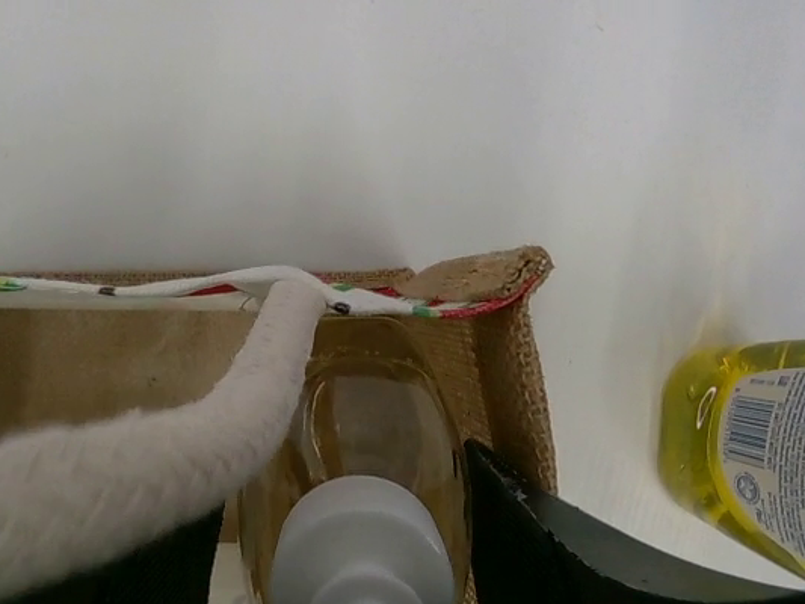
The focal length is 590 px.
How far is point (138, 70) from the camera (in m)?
0.254
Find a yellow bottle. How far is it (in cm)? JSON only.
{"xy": [749, 416], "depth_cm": 23.8}
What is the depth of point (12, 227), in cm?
25.4
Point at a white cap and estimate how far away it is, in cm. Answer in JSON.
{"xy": [363, 585], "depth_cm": 8.1}
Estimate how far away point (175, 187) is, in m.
0.259
